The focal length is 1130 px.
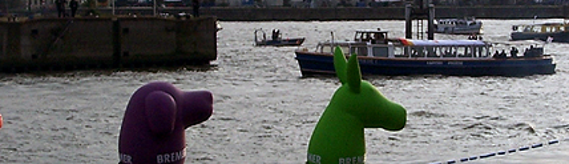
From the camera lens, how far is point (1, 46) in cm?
5160

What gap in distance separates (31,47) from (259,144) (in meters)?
28.5

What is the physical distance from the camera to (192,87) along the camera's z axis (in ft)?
150

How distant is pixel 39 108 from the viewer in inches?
1399

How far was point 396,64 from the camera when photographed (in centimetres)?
5005

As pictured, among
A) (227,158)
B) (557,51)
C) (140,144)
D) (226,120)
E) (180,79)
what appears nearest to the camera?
(140,144)

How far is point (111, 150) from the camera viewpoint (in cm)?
2566

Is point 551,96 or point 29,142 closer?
point 29,142

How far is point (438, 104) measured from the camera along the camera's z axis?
37.3 metres

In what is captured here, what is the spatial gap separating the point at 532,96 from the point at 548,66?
12809mm

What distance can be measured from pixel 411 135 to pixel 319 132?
34.4 feet

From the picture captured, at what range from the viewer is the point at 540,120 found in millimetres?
32616

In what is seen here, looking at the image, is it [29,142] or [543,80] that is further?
[543,80]

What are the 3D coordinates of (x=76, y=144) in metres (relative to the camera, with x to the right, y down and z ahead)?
(-4.91, 1.47, 26.69)

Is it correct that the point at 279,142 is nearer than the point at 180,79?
Yes

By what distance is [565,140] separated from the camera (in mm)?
27561

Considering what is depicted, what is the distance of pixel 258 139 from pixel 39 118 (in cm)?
826

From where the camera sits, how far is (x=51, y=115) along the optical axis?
110 ft

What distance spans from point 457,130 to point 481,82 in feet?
61.6

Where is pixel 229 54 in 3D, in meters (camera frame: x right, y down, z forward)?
(-3.57, -1.81, 73.30)

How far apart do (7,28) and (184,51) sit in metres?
9.55

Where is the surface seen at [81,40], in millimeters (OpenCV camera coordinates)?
(-9694, -1969, 54036)

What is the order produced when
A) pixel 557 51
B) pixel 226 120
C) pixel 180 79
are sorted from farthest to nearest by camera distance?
pixel 557 51 > pixel 180 79 > pixel 226 120
